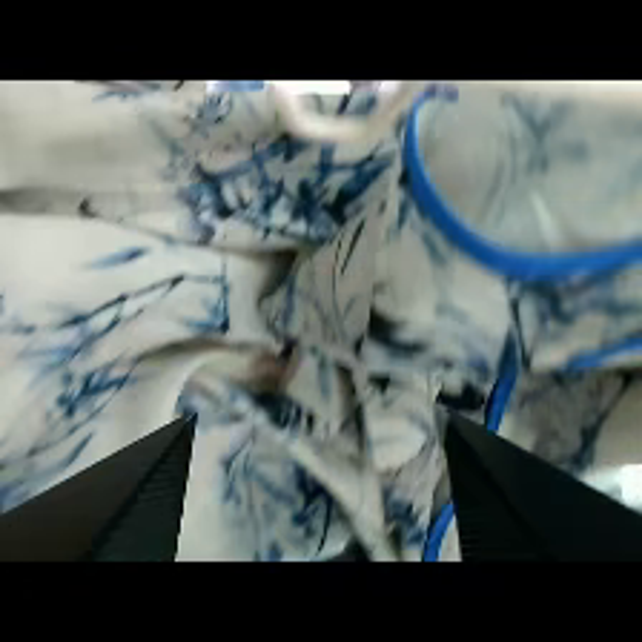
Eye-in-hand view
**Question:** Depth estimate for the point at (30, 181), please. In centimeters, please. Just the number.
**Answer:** 24.1

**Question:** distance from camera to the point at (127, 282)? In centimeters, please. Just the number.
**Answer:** 25.3

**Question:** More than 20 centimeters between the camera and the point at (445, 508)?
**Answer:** Yes

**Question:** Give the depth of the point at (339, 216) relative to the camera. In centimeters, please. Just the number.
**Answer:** 28.3

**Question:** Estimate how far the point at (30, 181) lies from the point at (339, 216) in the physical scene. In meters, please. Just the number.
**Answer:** 0.118

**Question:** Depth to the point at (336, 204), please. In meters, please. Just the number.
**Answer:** 0.282

